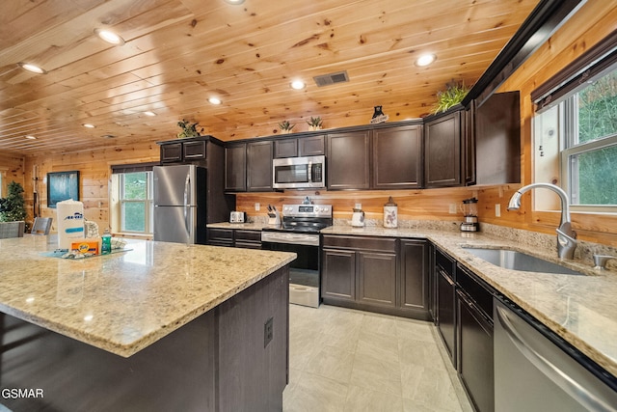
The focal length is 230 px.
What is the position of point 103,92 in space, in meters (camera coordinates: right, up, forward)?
(-2.35, 1.30, 2.62)

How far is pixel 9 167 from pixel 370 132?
27.8 ft

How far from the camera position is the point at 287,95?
274cm

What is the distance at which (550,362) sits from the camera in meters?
0.73

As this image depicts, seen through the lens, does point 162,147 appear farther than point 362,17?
Yes

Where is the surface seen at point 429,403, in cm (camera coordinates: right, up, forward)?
(76, -125, 145)

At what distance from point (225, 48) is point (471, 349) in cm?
276

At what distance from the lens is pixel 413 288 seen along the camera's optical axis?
7.86 ft

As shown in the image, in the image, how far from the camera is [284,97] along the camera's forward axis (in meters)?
2.82

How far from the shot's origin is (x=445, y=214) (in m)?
2.81

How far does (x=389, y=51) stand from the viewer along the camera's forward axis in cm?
192

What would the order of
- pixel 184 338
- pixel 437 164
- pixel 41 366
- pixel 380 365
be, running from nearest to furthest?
pixel 184 338 → pixel 41 366 → pixel 380 365 → pixel 437 164

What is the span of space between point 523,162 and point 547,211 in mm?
460

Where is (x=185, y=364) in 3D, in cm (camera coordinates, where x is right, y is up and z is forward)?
(-41, -52, 76)

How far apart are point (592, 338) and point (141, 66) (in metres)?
3.20

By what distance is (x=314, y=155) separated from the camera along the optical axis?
306 cm

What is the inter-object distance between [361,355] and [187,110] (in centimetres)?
359

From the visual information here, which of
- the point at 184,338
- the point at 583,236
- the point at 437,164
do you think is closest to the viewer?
the point at 184,338

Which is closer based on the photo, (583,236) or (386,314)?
(583,236)

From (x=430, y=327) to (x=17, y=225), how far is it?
17.9 feet

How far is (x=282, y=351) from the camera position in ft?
4.39

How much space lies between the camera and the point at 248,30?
1685mm

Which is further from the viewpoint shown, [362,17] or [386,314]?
[386,314]
